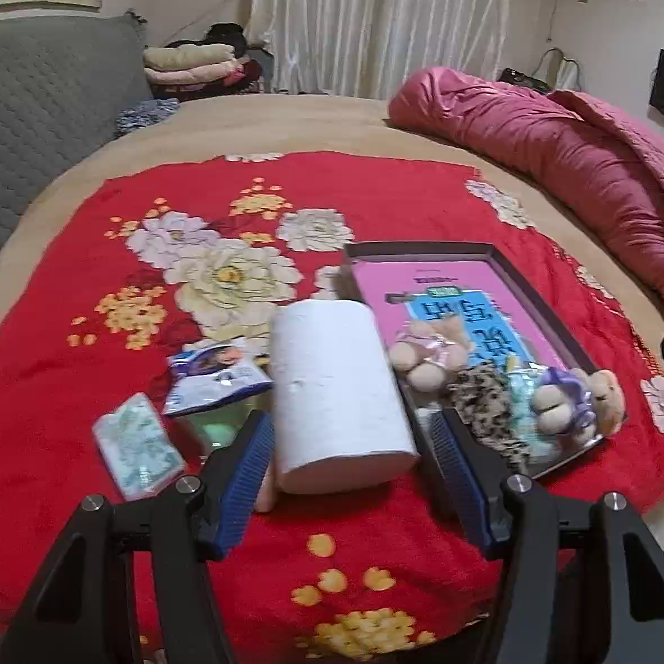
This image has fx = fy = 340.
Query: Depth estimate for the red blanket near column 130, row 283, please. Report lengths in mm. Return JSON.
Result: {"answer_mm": 356}
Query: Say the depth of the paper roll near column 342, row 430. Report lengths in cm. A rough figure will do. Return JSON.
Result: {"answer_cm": 19}
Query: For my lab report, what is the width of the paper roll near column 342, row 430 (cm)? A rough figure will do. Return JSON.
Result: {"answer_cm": 8}
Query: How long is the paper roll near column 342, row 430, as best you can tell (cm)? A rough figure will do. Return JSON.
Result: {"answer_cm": 14}
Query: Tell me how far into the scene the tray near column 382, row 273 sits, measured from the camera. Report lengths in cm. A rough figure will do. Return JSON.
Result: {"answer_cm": 41}
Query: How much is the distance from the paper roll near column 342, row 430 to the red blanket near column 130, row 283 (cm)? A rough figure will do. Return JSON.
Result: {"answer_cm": 34}
